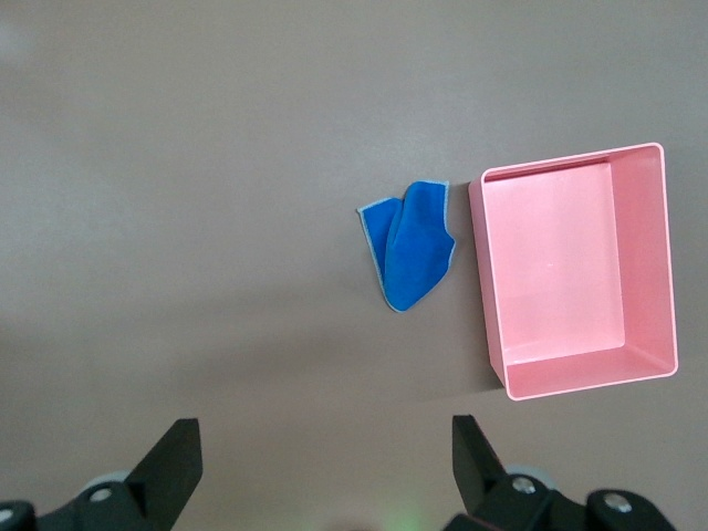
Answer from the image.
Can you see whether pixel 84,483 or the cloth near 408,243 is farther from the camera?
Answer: pixel 84,483
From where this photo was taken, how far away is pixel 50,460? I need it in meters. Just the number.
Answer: 0.712
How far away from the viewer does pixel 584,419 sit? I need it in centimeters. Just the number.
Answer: 70.7
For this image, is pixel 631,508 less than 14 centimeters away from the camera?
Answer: Yes.
